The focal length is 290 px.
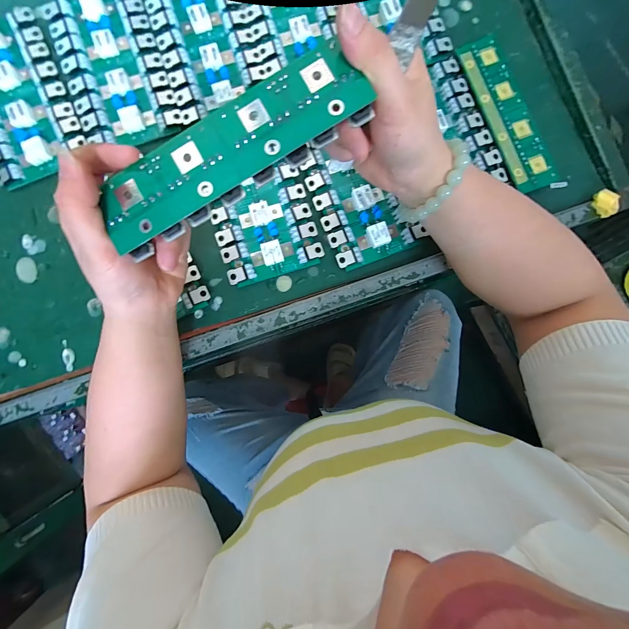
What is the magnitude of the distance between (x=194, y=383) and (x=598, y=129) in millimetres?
769

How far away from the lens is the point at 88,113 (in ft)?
1.03

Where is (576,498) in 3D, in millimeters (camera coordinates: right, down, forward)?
(174, 122, 191)

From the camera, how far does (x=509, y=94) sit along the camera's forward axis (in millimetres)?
322

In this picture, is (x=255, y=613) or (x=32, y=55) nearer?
(x=255, y=613)

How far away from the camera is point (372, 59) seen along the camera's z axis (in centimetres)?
16.4

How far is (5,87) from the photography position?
1.038ft

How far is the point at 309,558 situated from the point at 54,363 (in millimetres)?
312

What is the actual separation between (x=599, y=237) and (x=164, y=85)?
3.805ft

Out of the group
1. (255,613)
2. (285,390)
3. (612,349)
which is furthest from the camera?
(285,390)

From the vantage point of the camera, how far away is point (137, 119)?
1.031 feet

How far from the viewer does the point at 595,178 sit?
317mm

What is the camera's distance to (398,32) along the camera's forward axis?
16.4 cm

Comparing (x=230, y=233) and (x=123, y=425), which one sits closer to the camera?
(x=123, y=425)

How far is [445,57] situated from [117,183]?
0.37 metres

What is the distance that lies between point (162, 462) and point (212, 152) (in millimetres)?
287

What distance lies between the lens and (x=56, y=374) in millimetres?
303

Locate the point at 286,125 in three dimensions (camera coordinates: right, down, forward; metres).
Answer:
(-0.017, -0.114, 0.174)

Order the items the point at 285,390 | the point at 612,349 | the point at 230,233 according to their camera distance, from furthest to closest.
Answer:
the point at 285,390
the point at 230,233
the point at 612,349

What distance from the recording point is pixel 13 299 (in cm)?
30.8

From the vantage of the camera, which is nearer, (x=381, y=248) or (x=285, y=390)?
(x=381, y=248)

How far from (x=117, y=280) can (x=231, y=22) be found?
0.33 m

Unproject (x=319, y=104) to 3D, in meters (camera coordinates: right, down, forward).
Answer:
(0.003, -0.126, 0.173)
